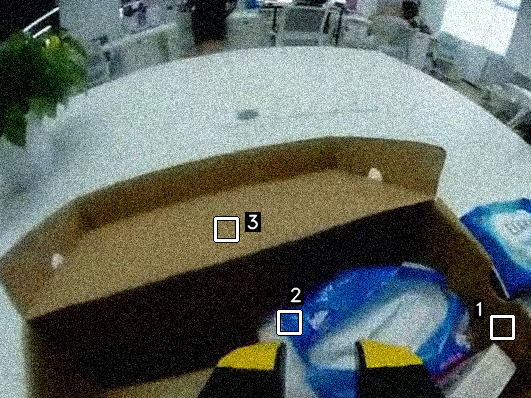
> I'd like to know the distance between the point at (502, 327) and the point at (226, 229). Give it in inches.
Approximately 7.4 inches.
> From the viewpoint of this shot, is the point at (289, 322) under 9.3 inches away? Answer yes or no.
Yes.
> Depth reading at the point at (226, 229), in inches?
Approximately 6.4 inches.
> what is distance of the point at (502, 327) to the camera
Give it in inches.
Approximately 3.7 inches.
